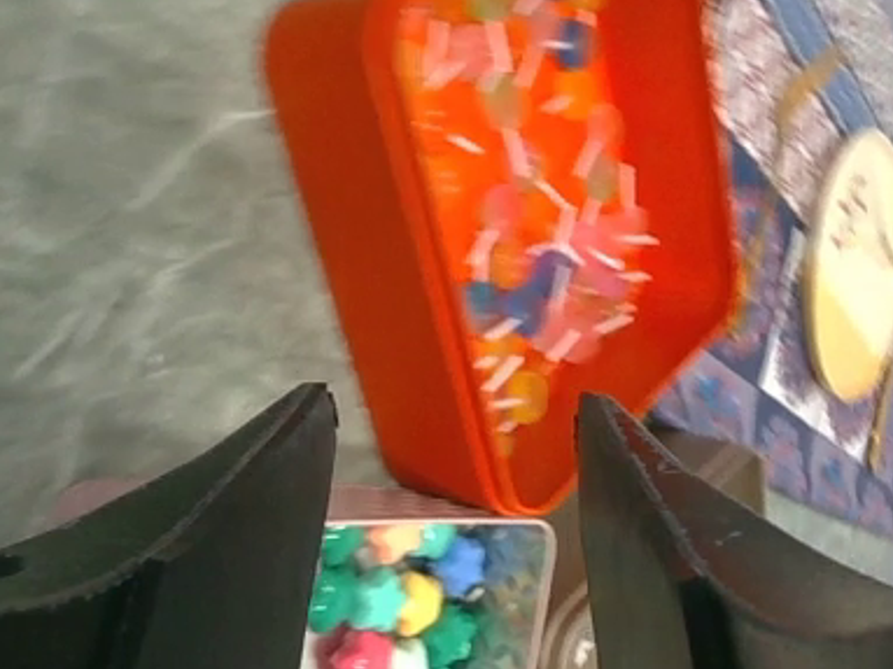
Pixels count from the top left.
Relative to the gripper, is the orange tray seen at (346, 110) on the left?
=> Yes
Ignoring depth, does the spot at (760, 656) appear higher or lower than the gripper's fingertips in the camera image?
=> Lower
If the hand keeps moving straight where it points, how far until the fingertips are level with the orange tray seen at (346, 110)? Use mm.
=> ~124 mm
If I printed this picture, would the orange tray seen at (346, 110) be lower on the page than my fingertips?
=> No
